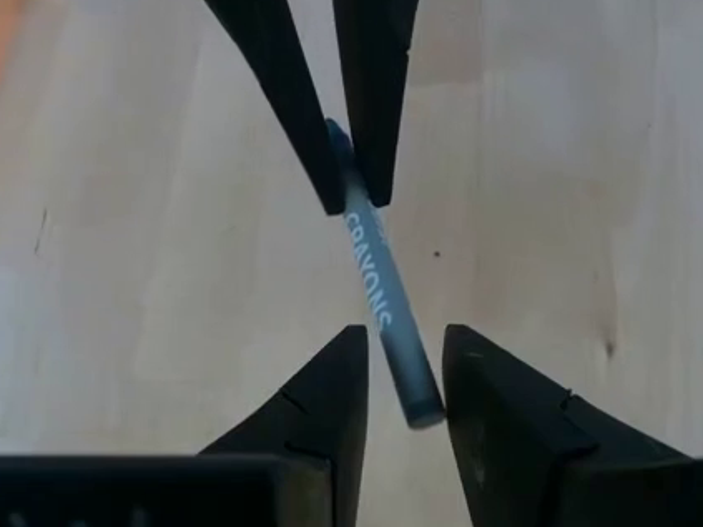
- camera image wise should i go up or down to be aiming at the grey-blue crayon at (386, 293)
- up
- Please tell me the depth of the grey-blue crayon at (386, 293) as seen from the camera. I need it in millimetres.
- 107 millimetres
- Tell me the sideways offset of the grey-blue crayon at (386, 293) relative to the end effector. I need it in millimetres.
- 4 millimetres left
